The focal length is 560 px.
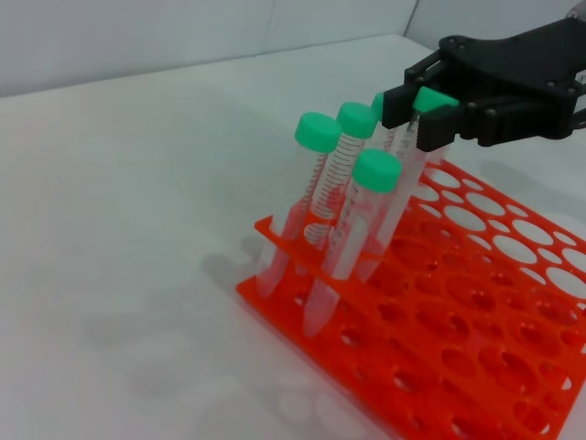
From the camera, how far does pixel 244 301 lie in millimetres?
319

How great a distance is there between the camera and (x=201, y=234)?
0.357 metres

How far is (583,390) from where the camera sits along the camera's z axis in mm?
343

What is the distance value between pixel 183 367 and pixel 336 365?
78 millimetres

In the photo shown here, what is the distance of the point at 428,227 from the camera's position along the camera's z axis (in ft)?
1.138

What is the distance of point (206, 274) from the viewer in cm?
32.8

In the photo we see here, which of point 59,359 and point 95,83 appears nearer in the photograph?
point 59,359

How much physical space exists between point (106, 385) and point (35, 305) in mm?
58

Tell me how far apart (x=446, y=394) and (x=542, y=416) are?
0.049 meters

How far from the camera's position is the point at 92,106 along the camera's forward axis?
44.6cm

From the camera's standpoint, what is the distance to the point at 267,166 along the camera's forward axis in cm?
45.2

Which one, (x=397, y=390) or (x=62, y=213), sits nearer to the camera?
(x=397, y=390)

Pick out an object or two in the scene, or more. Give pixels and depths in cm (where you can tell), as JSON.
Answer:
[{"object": "orange rack", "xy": [430, 303], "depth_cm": 28.5}, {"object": "tube", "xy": [411, 156]}]

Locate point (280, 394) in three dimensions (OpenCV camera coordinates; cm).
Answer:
(-0.3, 8.4, 27.4)

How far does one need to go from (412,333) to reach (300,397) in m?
0.064

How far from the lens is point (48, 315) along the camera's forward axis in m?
0.273

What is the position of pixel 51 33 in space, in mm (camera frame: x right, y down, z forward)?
(-181, -146, 434)

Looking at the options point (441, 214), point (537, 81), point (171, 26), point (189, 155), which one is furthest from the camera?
point (171, 26)
